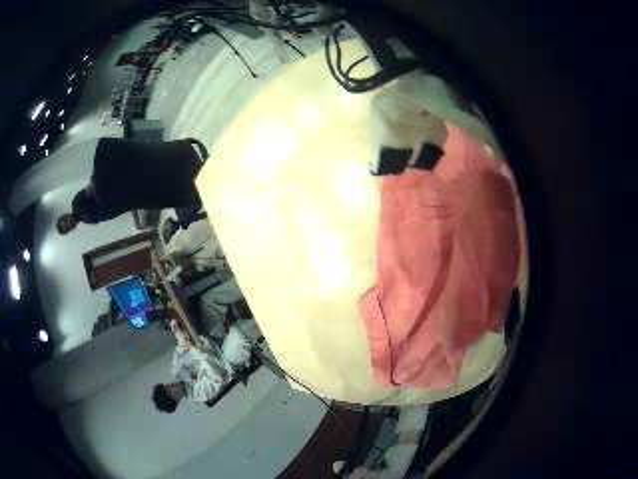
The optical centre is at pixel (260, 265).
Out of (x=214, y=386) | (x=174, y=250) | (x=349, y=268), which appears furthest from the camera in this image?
(x=174, y=250)

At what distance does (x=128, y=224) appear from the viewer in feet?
10.078

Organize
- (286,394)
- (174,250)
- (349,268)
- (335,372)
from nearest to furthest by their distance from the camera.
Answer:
1. (349,268)
2. (335,372)
3. (286,394)
4. (174,250)

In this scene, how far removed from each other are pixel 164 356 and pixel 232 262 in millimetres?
2393

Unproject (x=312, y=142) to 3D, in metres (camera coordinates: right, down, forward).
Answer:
(0.075, -0.180, 0.171)

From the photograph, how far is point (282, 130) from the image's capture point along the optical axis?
18.9 centimetres

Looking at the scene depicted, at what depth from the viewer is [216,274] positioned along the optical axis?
3.992 feet

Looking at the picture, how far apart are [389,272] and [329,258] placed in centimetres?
9.1

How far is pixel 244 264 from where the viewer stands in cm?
36.8

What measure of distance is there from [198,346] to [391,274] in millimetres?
1131

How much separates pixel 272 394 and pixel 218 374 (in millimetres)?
1251

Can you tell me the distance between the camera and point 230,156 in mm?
274

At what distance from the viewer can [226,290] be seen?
113.3 cm

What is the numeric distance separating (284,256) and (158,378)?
245.3 cm

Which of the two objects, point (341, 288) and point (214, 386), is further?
point (214, 386)

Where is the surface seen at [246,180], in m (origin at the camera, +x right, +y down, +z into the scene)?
(-0.029, -0.170, 0.273)

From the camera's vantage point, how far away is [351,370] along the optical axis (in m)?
0.258

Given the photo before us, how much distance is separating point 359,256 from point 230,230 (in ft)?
0.935

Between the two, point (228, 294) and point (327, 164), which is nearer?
point (327, 164)

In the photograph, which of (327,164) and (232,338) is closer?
(327,164)

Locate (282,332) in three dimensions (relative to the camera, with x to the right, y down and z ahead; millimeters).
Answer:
(55, 174, 366)

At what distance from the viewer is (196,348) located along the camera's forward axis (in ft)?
3.265

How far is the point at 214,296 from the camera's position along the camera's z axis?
112.4cm
